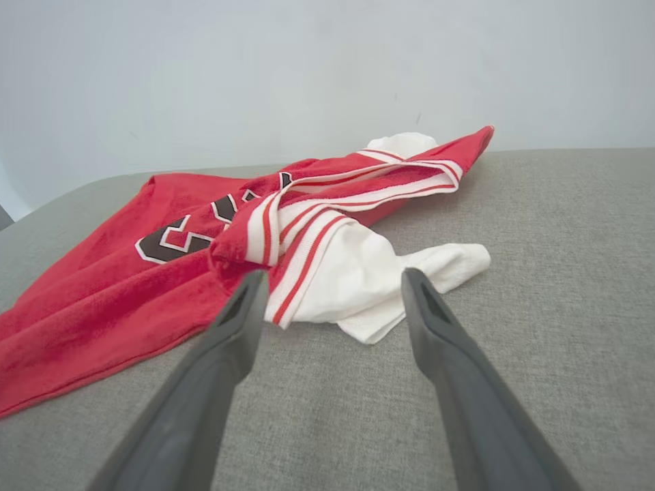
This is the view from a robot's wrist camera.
(1) Which of the two, point <378, 67> or point <443, 249>, is further from the camera?
Solution: point <378, 67>
(2) Measure how far point <378, 67> and point <75, 141> are from each other. Report lengths in centimeters. Digits only.
Solution: 73.7
(3) Work out how far point <303, 127> is from the camera's viewpoint. Report lengths in centimeters. Digits only.
Solution: 60.6
(4) Depth estimate for point <75, 141>, please. Report lengths in centimeters. Digits only.
Solution: 81.3
(5) Please report the distance between the lens and point <383, 377>. Report lengths in centimeters. Digits only.
Solution: 15.7
(6) Depth reading at point <595, 388> in centimeters? Digits only.
Solution: 13.0
(7) Give the depth of point <571, 206> relative to the camera. Report lengths in centimeters. Digits only.
Solution: 23.4
(8) I want to know how far point <383, 377> is from point <595, 388>. Report lengths in centimeters. Digits only.
Solution: 9.4
